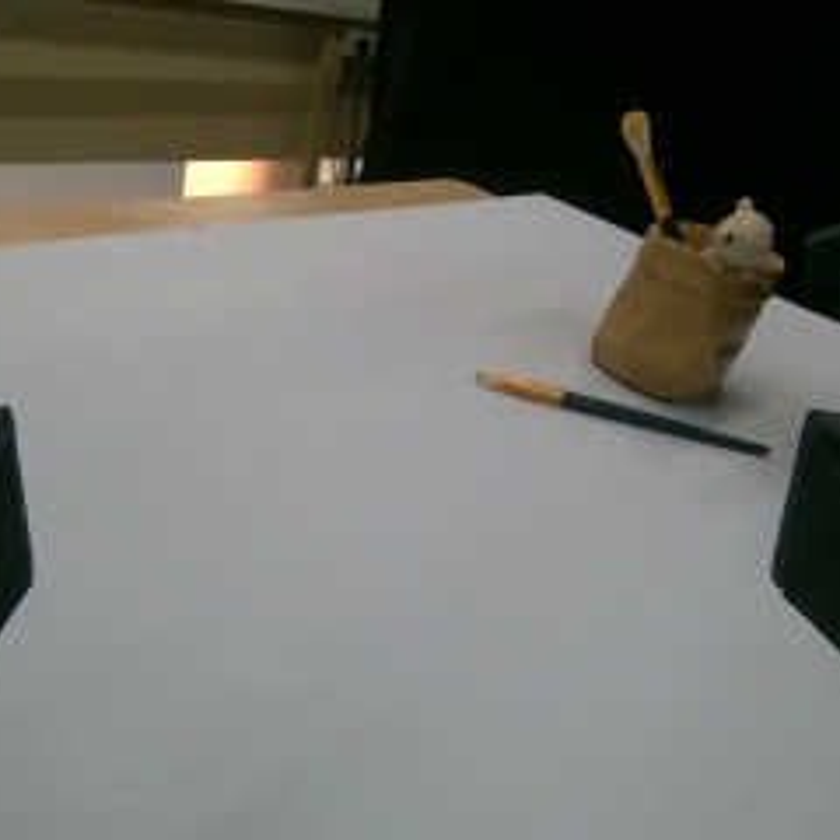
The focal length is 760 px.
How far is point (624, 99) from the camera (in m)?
1.162
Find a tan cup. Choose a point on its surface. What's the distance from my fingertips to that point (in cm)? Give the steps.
Where the fingertips would meet: pixel (389, 433), depth ≈ 11.2 cm
Tan cup: pixel (680, 316), depth ≈ 38.4 cm
Forward = object depth - fingertip depth = 38.4 - 11.2 = 27.2 cm
Right of the fingertips ≈ 17.2 cm
Down from the fingertips ≈ -5.5 cm
Total distance = √(forward² + right² + down²) = √(27.2² + 17.2² + (-5.5)²) = 32.6 cm
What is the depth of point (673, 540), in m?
0.302
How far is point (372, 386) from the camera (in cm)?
35.7
